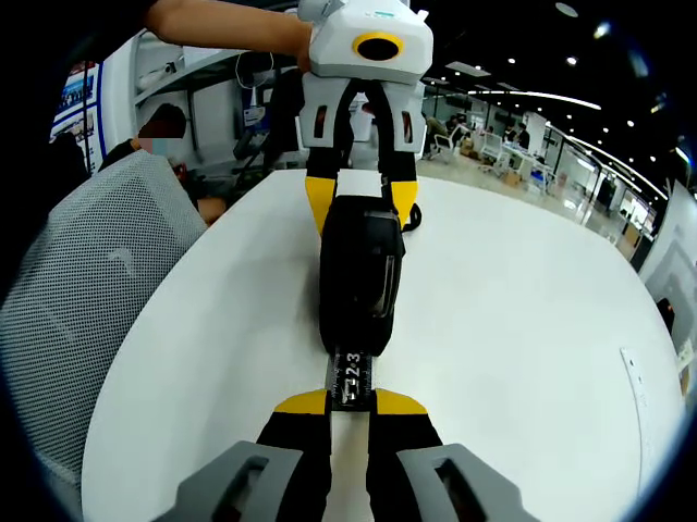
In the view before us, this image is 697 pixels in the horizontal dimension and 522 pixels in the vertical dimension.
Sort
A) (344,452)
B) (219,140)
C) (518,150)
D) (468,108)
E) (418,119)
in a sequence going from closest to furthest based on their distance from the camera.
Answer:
(344,452) < (418,119) < (219,140) < (518,150) < (468,108)

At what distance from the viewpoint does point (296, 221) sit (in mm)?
288

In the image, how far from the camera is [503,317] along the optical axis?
17.7 cm

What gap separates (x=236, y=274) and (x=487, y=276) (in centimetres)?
25.8

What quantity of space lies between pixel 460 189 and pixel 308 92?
1.309ft

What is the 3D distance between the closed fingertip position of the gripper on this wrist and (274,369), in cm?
5.6

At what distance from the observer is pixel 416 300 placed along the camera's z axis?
0.189 m

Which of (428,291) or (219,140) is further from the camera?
(219,140)

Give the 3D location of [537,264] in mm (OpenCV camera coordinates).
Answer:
(258, -18, 245)

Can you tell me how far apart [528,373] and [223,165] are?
132.8cm

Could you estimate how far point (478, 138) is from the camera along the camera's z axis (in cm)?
339.8

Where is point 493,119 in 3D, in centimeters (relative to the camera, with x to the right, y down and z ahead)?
(319.4, -358.4, 353.8)

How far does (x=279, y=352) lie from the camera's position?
148 millimetres

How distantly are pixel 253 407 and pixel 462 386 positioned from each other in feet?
0.448

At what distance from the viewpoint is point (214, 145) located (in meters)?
1.446

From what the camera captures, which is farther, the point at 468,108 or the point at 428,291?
the point at 468,108

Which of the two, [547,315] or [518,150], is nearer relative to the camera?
[547,315]

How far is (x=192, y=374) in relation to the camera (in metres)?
0.124

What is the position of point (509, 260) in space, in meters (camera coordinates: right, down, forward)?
(0.200, -0.022, 0.245)

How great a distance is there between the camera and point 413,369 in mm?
143

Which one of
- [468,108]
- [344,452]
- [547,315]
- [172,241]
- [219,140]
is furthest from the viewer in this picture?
[468,108]

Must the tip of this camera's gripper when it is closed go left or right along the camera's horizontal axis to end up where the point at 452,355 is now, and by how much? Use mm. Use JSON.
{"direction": "right", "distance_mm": 69}

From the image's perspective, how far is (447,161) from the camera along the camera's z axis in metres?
3.444

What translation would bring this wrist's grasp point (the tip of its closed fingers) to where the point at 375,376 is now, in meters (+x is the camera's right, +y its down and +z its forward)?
(0.011, 0.002, 0.013)

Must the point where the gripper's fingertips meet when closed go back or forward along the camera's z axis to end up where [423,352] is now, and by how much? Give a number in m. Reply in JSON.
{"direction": "forward", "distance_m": 0.027}

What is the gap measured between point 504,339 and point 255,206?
36.2 centimetres

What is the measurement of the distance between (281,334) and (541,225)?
0.515m
